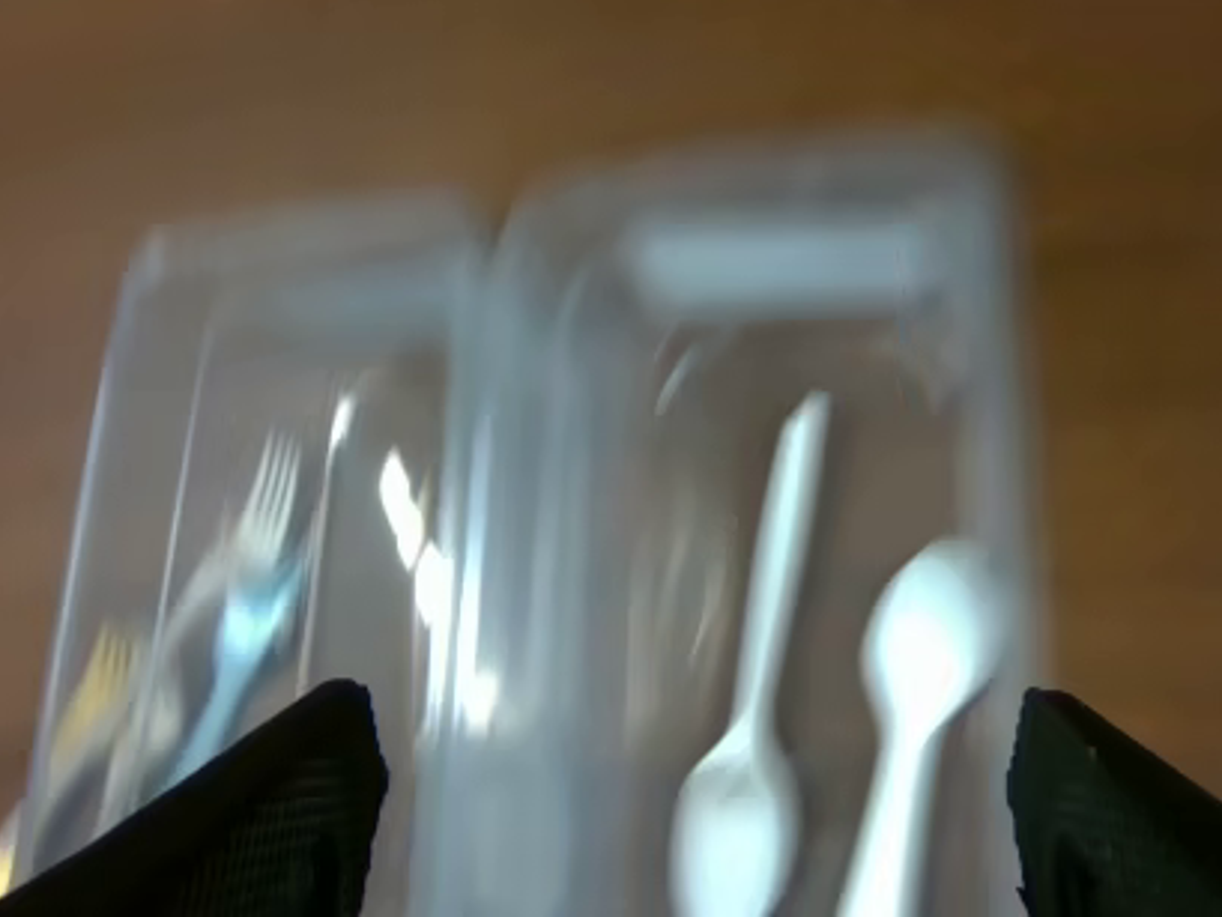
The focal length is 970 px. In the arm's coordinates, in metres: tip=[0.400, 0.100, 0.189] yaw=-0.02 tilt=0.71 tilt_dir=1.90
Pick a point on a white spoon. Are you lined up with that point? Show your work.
White spoon: at (936, 628)
Spot straight below the gripper: (885, 647)
Gap right in the image ≈ 0.015 m
Gap up in the image ≈ 0.005 m
Image right, in the arm's axes = (cos(yaw), sin(yaw)) = (cos(-0.02), sin(-0.02)) = (1.000, -0.020)
Image up, in the arm's axes = (-sin(yaw), cos(yaw)) = (0.020, 1.000)
Move = gap right × image right + gap up × image up = 0.015 × (1.000, -0.020) + 0.005 × (0.020, 1.000) = (0.015, 0.005) m
Target = tip + move = (0.400, 0.100) + (0.015, 0.005) = (0.415, 0.105) m
Distance to move = √(0.015² + 0.005²) = 0.016 m
Lined up (within 0.02 m)? 0.016 < 0.02, so yes
